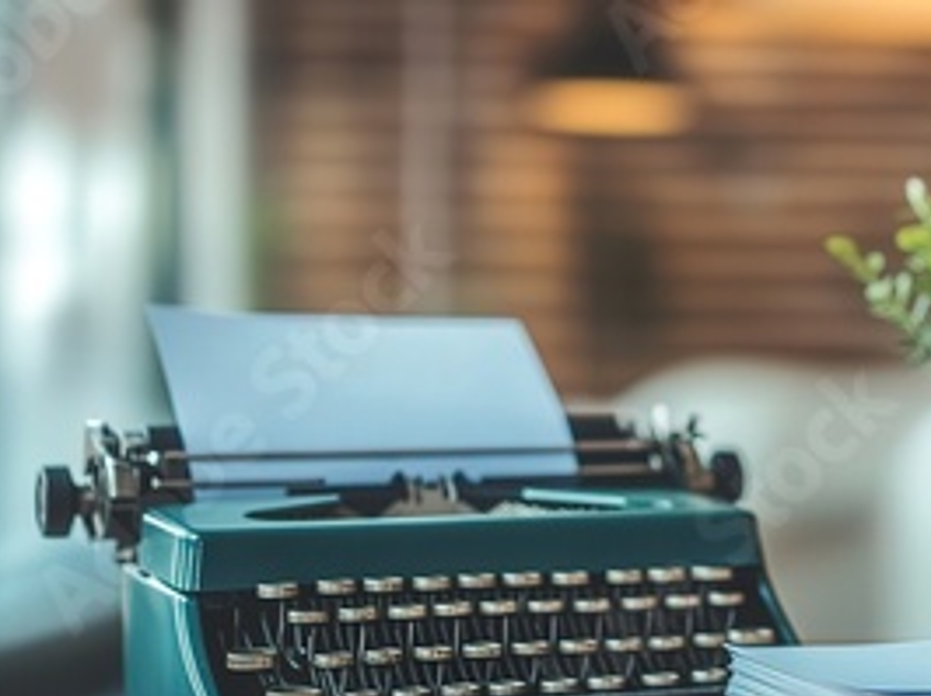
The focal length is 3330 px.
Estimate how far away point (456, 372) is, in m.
1.592
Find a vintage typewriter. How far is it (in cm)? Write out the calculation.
Location: (428, 610)
Edge pixels: (43, 526), (785, 624)
Size in pixels = √((785 - 43)² + (624 - 526)²) = 748 px
Real size ≈ 31.5 cm
Distance from the camera = focal length · real size / size in pixels = 3330 · 31.5 / 748 = 140.2 cm
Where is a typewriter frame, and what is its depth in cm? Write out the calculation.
Location: (397, 550)
Edge pixels: (40, 522), (775, 599)
Size in pixels = √((775 - 40)² + (599 - 522)²) = 739 px
Real size ≈ 31.3 cm
Distance from the camera = focal length · real size / size in pixels = 3330 · 31.3 / 739 = 141.0 cm
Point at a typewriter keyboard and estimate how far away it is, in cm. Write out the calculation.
Location: (477, 652)
Edge pixels: (211, 666), (771, 631)
Size in pixels = √((771 - 211)² + (666 - 631)²) = 561 px
Real size ≈ 23.5 cm
Distance from the camera = focal length · real size / size in pixels = 3330 · 23.5 / 561 = 139.5 cm
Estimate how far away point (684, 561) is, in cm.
146.2
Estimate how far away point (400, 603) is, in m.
1.399
